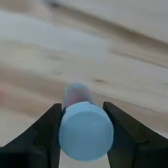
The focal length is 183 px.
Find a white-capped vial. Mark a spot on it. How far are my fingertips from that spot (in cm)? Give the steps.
Where the fingertips would meet: at (80, 111), depth ≈ 10.9 cm
White-capped vial: at (85, 129), depth ≈ 7.6 cm
Ahead = object depth - fingertip depth = 7.6 - 10.9 = -3.3 cm
Right of the fingertips ≈ -0.1 cm
Down from the fingertips ≈ 0.2 cm
Distance = √(ahead² + right² + down²) = √((-3.3)² + (-0.1)² + 0.2²) = 3.3 cm
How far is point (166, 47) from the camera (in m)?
0.301
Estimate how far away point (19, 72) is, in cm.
32.8
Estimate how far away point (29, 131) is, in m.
0.070
